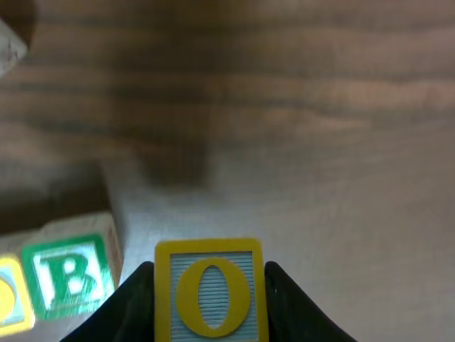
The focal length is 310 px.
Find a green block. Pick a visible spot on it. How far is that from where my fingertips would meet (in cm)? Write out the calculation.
Where the fingertips would meet: pixel (202, 280), depth: about 9.5 cm
Green block: pixel (66, 267), depth: about 11.5 cm
Forward = object depth - fingertip depth = 11.5 - 9.5 = 2.0 cm
Right of the fingertips: about -5.1 cm
Down from the fingertips: about 0.2 cm
Straight-line distance = sqrt(forward^2 + right^2 + down^2) = sqrt(2.0^2 + (-5.1)^2 + 0.2^2) = 5.5 cm
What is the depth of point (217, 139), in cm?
14.9
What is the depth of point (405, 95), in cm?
16.3
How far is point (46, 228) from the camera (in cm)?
13.4
